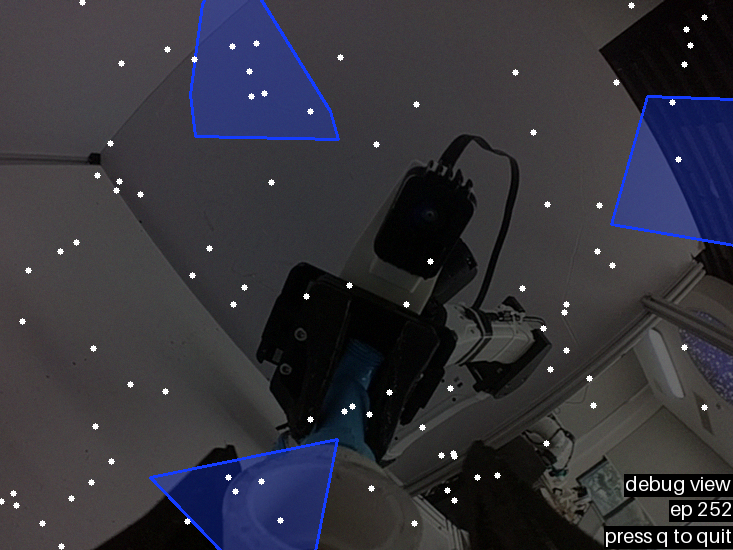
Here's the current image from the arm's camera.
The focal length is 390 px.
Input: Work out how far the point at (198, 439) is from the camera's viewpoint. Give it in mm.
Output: Approximately 489 millimeters.
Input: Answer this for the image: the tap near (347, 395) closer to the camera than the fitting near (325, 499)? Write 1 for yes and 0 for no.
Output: 0
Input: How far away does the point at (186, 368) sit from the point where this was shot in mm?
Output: Approximately 572 millimeters.
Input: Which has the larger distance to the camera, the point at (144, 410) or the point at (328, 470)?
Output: The point at (144, 410).
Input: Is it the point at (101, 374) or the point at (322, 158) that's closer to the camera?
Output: The point at (101, 374).
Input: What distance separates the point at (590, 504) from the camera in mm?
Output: Approximately 2018 millimeters.
